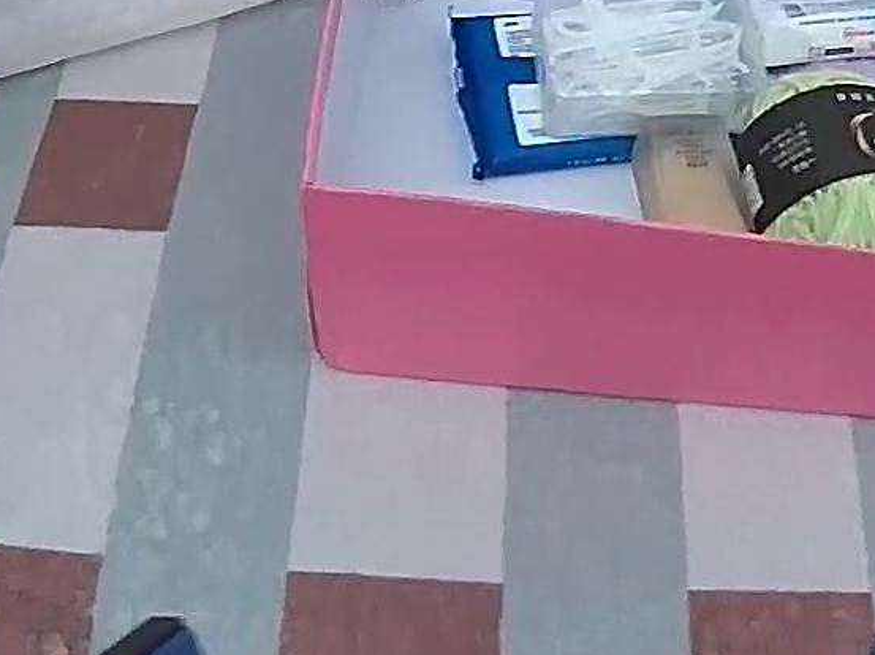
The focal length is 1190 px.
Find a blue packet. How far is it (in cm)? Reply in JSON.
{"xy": [513, 109], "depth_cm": 47.4}
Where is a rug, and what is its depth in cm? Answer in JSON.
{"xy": [388, 524], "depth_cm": 39.6}
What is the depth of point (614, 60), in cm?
46.0
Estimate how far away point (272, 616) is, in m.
0.38
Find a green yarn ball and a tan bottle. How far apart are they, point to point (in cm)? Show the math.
Green yarn ball: pixel (847, 166), depth ~ 40.8 cm
Tan bottle: pixel (685, 174), depth ~ 44.7 cm
Difference across the image ~ 5.3 cm
Depth difference = 44.7 - 40.8 = 3.9 cm
Total distance = sqrt(difference across the image**2 + depth difference**2) = sqrt(5.3**2 + 3.9**2) = 6.6 cm
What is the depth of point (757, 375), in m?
0.42
